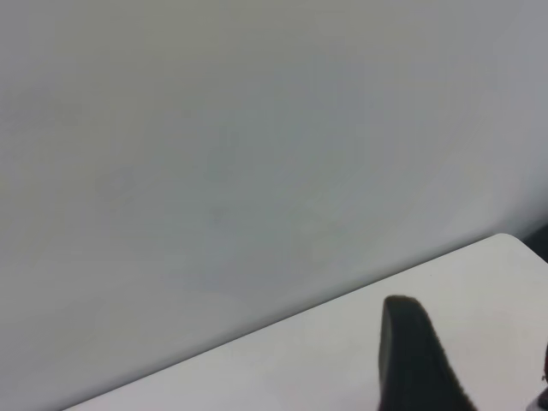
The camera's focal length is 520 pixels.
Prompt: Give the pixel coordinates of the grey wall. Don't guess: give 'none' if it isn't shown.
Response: [257, 128]

